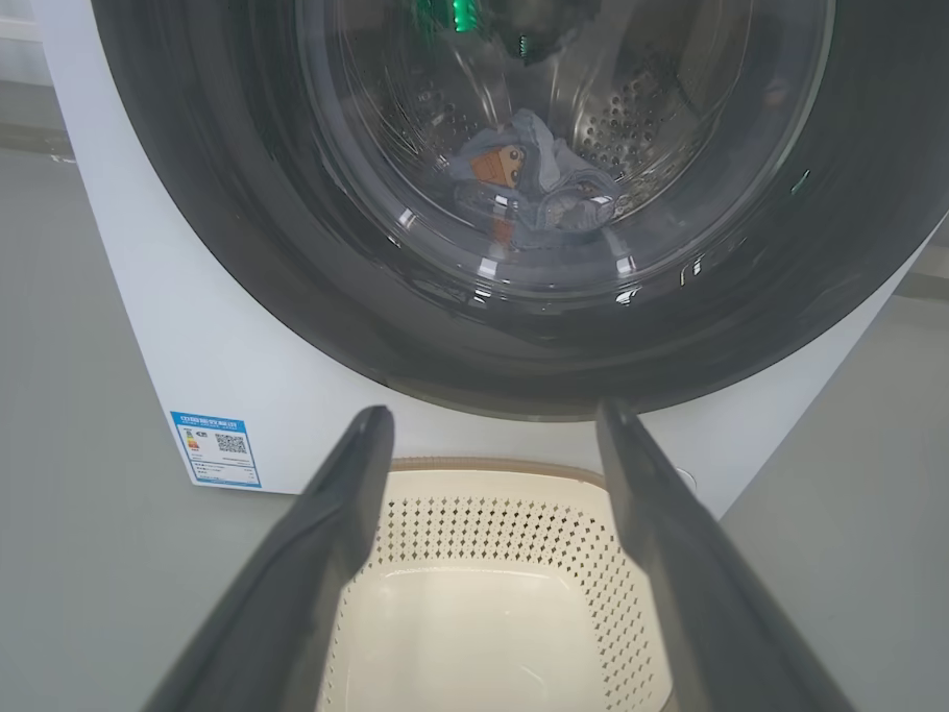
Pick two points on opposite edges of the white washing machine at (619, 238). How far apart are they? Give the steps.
Actual size ~ 53.0 cm
Edge pixels: (102, 238), (924, 238)
Apparent size = 924 - 102 = 822 px
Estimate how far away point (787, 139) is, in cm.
30.3
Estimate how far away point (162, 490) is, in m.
0.510
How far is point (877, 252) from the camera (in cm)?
30.2
